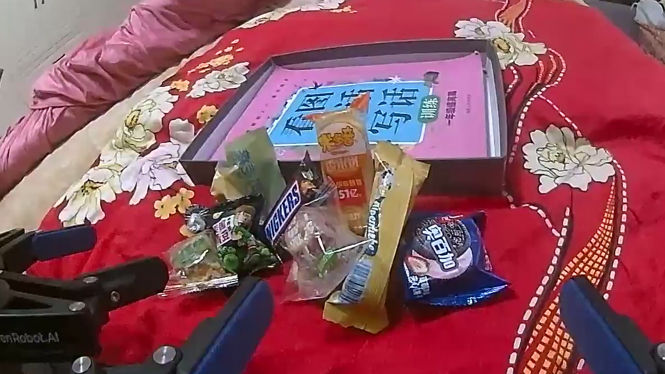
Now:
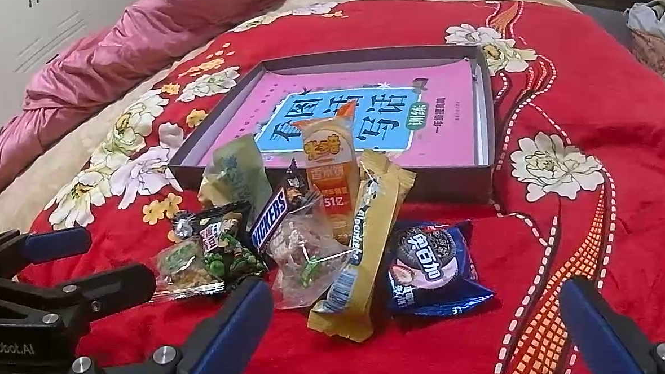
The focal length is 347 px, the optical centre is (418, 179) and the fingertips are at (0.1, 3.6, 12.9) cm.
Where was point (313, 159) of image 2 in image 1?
[327, 152]
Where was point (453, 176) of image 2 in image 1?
[467, 167]
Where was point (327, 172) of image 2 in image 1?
[341, 164]
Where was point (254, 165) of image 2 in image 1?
[267, 159]
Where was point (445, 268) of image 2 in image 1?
[459, 258]
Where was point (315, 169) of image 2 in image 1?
[329, 161]
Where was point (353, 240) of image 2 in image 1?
[368, 231]
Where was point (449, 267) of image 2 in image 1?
[464, 257]
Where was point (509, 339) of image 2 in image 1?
[524, 329]
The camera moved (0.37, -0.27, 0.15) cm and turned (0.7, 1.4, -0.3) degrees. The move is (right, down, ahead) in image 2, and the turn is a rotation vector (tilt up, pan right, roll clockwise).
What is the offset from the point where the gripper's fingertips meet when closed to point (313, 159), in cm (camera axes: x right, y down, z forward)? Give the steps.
In image 1: (327, 152)
Lens distortion: small
With the camera's turn undone = (327, 152) rotated by (-0.7, -1.4, 0.3) degrees = (318, 156)
Parallax in x = 318 − 313 = 5 px, too small to triangulate
Depth ≈ 22.1 cm
Right of the camera ≈ -6.9 cm
Down from the camera ≈ -1.3 cm
From the fingertips = (right, down, depth) − fingertips = (-6.9, -1.3, 22.1) − (0.1, 3.6, 12.9) = (-7.0, -4.9, 9.2) cm
If I closed now, would that point be between the fingertips? no
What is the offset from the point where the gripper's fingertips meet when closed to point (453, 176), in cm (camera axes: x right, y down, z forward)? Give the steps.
In image 1: (467, 167)
Lens distortion: small
With the camera's turn undone = (467, 167) rotated by (-0.7, -1.4, 0.3) degrees = (458, 172)
Parallax in x = 458 − 453 = 5 px, too small to triangulate
Depth ≈ 24.2 cm
Right of the camera = (x − centre x) × depth / focal length = (453 − 418) × 24.2 / 347 = 2.4 cm
Down from the camera = (y − centre y) × depth / focal length = (176 − 179) × 24.2 / 347 = -0.2 cm
From the fingertips = (right, down, depth) − fingertips = (2.4, -0.2, 24.2) − (0.1, 3.6, 12.9) = (2.3, -3.8, 11.3) cm
If I closed now, would that point be between the fingertips? no
